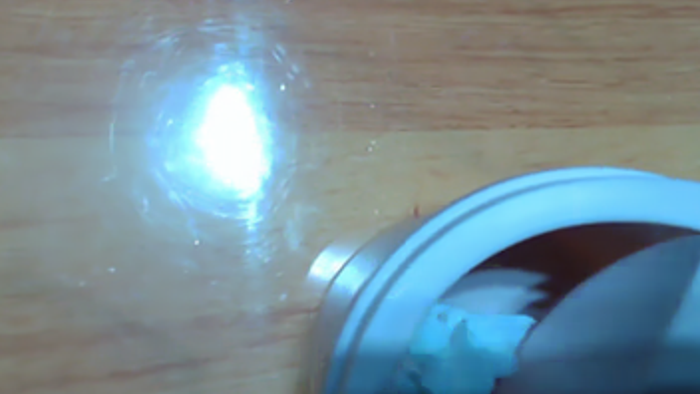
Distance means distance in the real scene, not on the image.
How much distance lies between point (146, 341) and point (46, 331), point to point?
38 millimetres.

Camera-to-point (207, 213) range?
349 millimetres.

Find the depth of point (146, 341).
345 millimetres.

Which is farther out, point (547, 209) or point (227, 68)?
Point (227, 68).

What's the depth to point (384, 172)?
358 millimetres.

